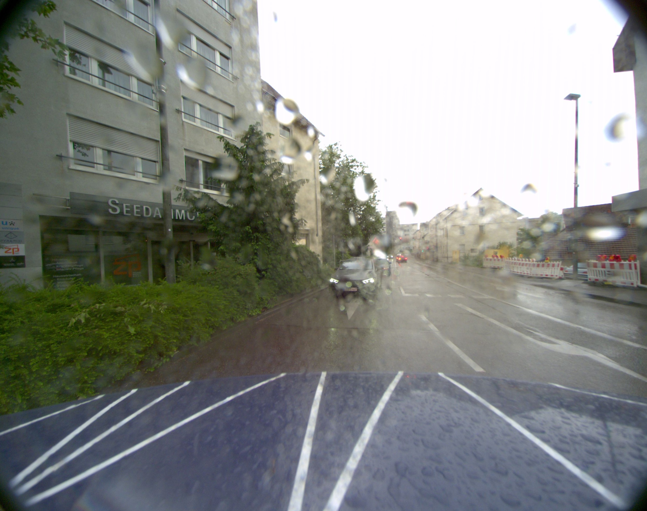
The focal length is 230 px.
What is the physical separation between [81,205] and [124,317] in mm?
5755

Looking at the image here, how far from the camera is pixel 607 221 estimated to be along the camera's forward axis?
110ft

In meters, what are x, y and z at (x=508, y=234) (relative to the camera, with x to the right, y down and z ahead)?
(28.25, -3.66, 34.86)

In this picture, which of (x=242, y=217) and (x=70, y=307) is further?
(x=242, y=217)

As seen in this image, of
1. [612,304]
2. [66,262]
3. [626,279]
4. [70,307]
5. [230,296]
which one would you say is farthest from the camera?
[626,279]

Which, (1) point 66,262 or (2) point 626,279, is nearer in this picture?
(1) point 66,262

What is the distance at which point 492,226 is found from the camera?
3547 cm

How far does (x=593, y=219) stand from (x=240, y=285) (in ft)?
174

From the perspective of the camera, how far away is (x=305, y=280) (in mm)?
10828

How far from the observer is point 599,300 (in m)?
7.93

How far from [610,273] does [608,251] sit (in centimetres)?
2150

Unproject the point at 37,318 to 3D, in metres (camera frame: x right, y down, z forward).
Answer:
(-3.41, 0.72, 2.70)

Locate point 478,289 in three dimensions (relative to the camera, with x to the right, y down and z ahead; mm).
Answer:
(24482, 4923, 36066)

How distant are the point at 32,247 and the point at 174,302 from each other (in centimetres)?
546

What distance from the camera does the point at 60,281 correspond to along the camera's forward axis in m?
8.14

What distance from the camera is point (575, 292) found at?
9399 mm

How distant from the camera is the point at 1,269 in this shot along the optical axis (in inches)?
219

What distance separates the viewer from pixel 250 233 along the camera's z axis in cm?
751

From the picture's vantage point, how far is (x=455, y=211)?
120 ft

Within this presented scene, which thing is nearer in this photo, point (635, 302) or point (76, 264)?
point (635, 302)

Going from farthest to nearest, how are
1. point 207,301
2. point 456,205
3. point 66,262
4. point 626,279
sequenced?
point 456,205
point 626,279
point 66,262
point 207,301

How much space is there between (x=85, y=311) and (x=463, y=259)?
118 ft

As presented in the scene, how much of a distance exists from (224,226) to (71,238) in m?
12.0
